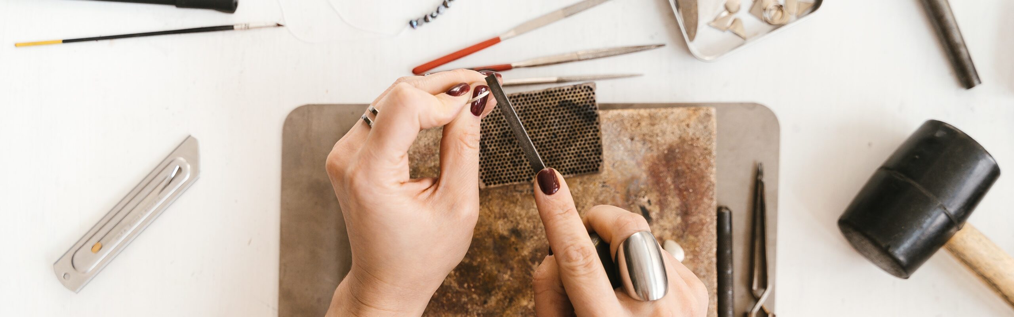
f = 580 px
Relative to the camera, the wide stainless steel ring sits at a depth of 27.0 cm.
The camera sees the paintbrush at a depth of 41.0 cm.
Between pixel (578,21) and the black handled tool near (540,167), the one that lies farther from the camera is pixel (578,21).
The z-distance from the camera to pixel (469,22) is 40.9 cm.
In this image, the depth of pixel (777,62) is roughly 40.3 cm.
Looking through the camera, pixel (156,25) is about 41.6 cm away.
